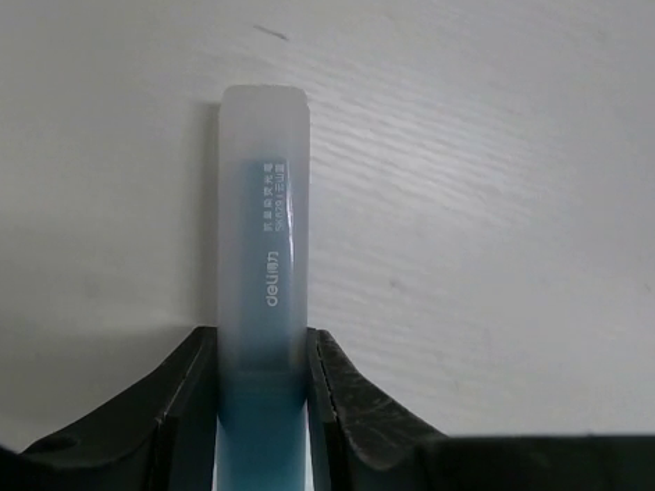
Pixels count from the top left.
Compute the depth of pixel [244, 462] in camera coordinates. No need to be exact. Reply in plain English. Pixel [244, 462] is at a depth of 14 cm.
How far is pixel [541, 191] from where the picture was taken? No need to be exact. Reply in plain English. The distance between the lens and pixel [541, 191] is 19 cm.
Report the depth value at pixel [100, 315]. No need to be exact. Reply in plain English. The range from the camera to pixel [100, 315] is 15 cm.
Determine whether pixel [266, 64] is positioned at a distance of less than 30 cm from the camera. yes
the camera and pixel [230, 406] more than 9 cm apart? yes
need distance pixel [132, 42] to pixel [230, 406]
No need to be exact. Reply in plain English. Measured point to point, pixel [132, 42] and pixel [230, 406] are 10 cm apart.
